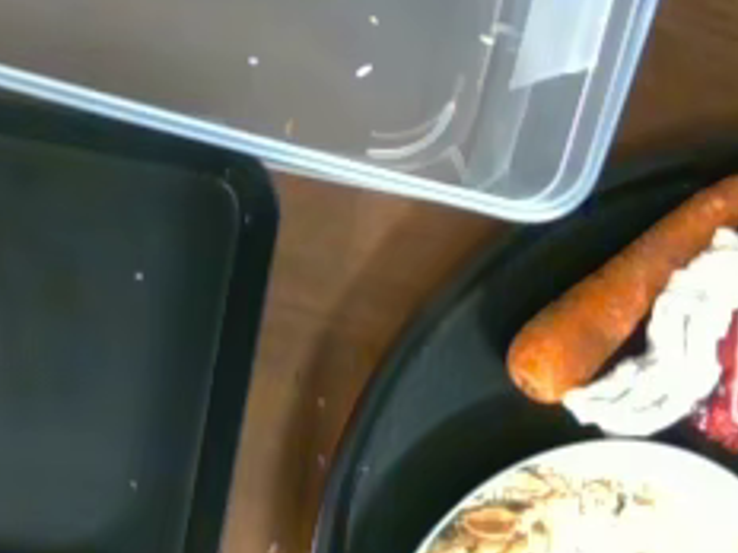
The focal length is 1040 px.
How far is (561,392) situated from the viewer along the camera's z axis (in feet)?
1.284

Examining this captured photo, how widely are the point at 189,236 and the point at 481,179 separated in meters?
0.112

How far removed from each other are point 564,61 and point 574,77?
1.5 centimetres

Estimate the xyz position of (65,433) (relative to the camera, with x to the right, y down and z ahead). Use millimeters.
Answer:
(-113, 59, 376)

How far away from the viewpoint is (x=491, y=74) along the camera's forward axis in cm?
40.2

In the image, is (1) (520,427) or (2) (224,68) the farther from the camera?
(1) (520,427)

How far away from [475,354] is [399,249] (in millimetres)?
51

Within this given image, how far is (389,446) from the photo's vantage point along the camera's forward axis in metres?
0.400

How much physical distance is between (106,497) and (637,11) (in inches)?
9.79

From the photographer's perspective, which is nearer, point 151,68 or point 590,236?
point 151,68

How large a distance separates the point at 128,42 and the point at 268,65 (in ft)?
0.170

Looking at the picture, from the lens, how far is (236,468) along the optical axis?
0.392 metres

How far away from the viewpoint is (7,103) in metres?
0.363

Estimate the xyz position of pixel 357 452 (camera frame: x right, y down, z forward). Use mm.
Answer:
(-5, 66, 386)

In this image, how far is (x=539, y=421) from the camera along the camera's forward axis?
41.4 cm

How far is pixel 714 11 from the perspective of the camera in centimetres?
42.9

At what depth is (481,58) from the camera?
402mm

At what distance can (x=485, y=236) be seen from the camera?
1.344ft

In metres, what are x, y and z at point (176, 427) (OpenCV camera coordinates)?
(-0.073, 0.057, 0.385)

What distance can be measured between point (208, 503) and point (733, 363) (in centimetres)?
21.3
